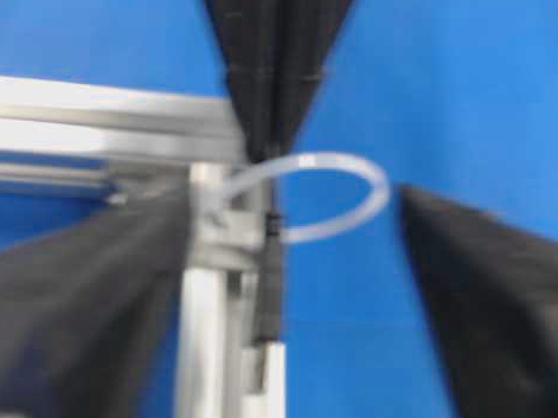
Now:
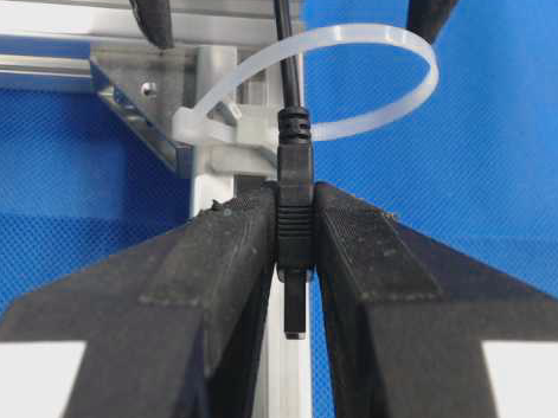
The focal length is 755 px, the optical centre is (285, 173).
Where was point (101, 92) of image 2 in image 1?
[107, 198]
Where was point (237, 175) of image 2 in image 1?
[224, 269]
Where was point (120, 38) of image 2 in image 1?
[128, 154]
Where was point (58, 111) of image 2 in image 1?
[71, 214]
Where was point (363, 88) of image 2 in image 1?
[330, 197]
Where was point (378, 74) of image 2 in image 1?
[343, 185]
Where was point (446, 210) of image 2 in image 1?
[400, 302]
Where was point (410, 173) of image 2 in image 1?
[369, 270]
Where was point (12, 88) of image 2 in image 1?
[32, 193]
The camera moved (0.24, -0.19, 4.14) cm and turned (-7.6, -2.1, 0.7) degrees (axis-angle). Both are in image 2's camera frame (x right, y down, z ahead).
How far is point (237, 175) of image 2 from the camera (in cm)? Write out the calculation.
Match in image 1: (224, 269)
Lens distortion: small
Corrected for the turn = (224, 269) rotated by (7.6, 2.1, -0.7) degrees = (253, 169)
Shift in x = 253 - 237 = 16 px
Pixels from centre = 253 - 285 = -32 px
Depth = (focal length * move right - pixels from centre * move ahead) / shift = (755 * 0.24 - (-32) * 4.14) / 16 = (181.2 - (-132.48)) / 16 = 313.68 / 16 = 19.6 cm
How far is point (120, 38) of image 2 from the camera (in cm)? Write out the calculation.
Match in image 1: (128, 154)
Lens distortion: small
Corrected for the turn = (128, 154) rotated by (7.6, 2.1, -0.7) degrees = (154, 55)
Shift in x = 154 - 120 = 34 px
Pixels from centre = 154 - 285 = -131 px
Depth = (focal length * move right - pixels from centre * move ahead) / shift = (755 * 0.24 - (-131) * 4.14) / 34 = (181.2 - (-542.34)) / 34 = 723.54 / 34 = 21.3 cm
